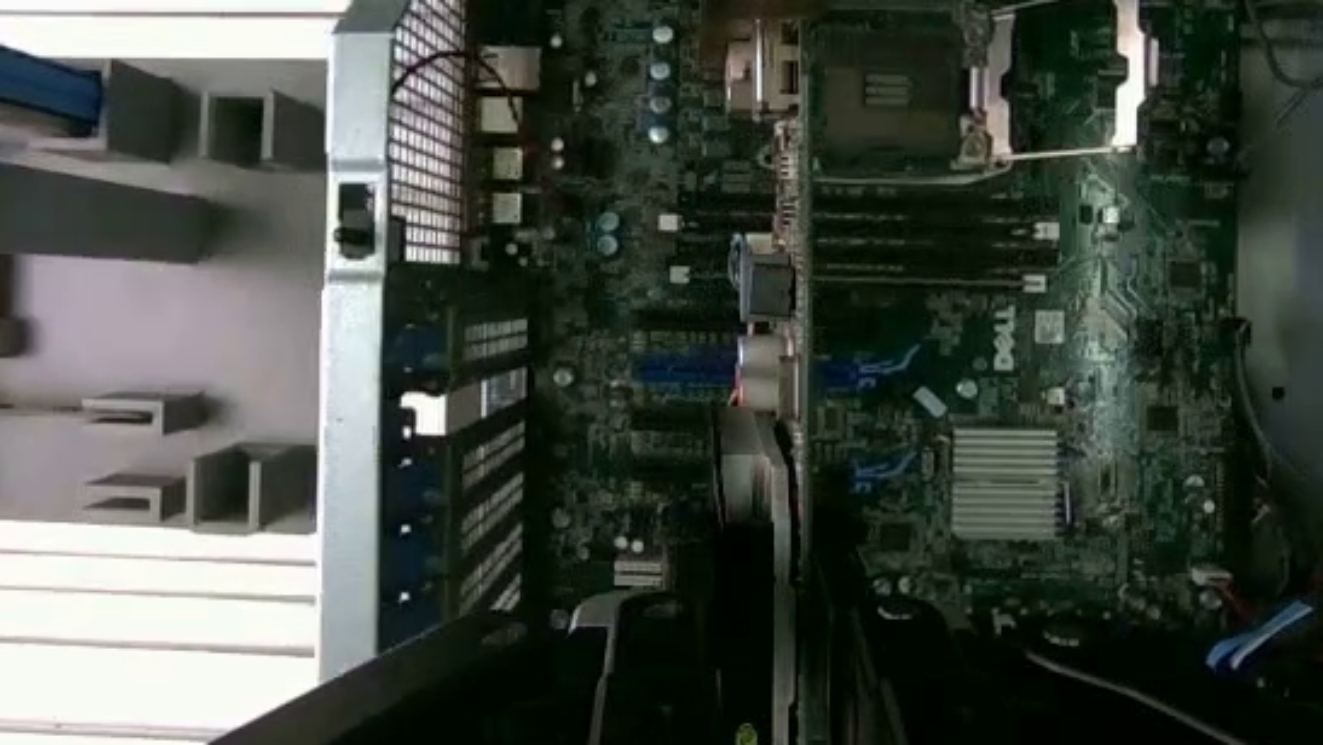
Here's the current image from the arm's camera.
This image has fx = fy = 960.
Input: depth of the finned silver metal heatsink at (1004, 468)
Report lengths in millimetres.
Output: Approximately 381 mm.
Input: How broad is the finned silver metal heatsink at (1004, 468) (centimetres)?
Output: 4.2 cm or so.
